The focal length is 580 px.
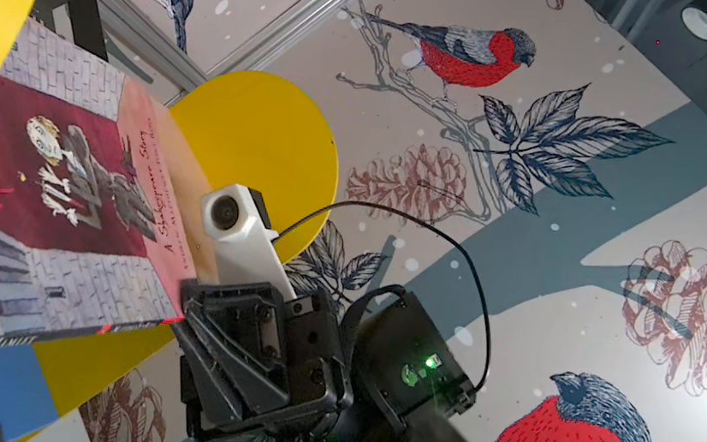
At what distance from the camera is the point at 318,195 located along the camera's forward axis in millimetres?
577

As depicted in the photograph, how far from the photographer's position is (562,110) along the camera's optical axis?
86.8 centimetres

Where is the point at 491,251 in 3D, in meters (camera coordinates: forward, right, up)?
(0.865, 0.172, -0.029)

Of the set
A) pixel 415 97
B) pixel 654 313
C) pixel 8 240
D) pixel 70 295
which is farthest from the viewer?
pixel 415 97

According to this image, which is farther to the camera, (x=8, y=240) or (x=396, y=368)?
(x=396, y=368)

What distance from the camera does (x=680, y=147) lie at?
2.764ft

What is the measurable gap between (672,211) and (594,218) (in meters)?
0.082

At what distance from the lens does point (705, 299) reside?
831mm

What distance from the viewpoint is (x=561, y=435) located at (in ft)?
2.763

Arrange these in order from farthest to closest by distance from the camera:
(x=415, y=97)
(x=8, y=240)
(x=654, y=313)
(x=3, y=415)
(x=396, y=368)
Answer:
1. (x=415, y=97)
2. (x=654, y=313)
3. (x=3, y=415)
4. (x=396, y=368)
5. (x=8, y=240)

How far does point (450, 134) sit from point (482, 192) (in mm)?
86

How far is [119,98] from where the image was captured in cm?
29.6

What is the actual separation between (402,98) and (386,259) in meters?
0.225

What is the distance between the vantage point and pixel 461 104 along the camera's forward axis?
89.0cm

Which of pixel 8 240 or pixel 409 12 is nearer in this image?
pixel 8 240

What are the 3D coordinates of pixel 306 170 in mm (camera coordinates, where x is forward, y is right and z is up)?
(581, -48, 49)

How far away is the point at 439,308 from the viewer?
0.868 metres

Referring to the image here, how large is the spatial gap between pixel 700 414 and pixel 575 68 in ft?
1.330

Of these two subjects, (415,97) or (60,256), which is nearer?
(60,256)

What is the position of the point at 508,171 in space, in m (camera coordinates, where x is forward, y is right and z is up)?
(0.870, 0.200, 0.071)

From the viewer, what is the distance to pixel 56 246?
200 millimetres

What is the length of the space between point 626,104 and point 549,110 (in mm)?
89

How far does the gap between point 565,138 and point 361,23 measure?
327 mm
